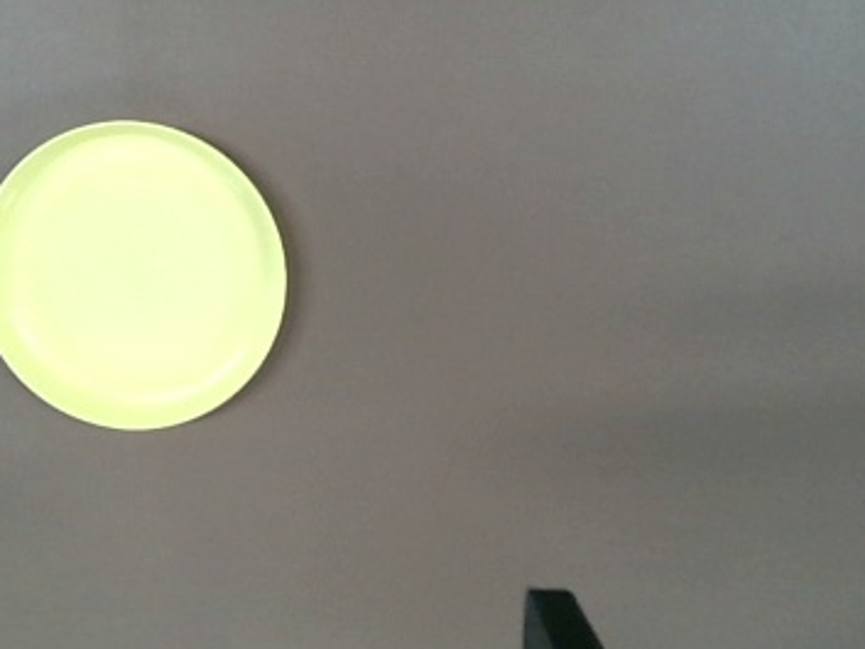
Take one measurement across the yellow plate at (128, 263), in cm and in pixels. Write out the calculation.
Real size ~ 18.2 cm
Edges: (131, 123), (131, 427)
Size in pixels = 427 - 123 = 304 px
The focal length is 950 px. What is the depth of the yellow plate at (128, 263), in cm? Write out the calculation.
Distance from the camera = focal length * real size / size in pixels = 950 * 18.2 / 304 = 56.9 cm
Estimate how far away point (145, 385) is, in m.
0.575
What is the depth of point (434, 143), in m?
0.551
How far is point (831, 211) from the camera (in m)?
0.545
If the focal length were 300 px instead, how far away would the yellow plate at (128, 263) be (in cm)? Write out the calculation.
Distance from the camera = focal length * real size / size in pixels = 300 * 18.2 / 304 = 18.0 cm
